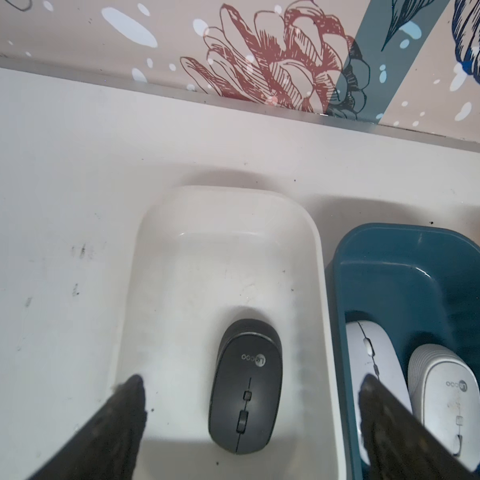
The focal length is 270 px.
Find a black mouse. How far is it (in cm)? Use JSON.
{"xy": [245, 397], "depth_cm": 22.0}
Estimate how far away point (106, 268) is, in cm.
27.4
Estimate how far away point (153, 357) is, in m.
0.247
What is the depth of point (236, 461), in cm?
22.8
